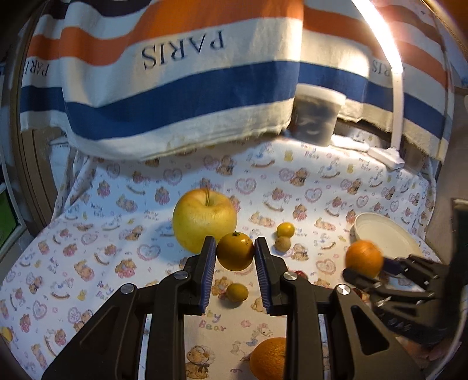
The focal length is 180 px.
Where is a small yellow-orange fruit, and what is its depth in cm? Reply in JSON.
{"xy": [235, 254], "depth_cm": 11.3}
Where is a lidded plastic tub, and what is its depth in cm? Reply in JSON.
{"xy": [317, 117], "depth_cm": 26.6}
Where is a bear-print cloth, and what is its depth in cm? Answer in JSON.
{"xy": [117, 263], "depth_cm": 19.6}
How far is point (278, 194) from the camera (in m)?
0.32
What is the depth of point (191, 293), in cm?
7.1
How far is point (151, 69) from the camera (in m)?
0.18
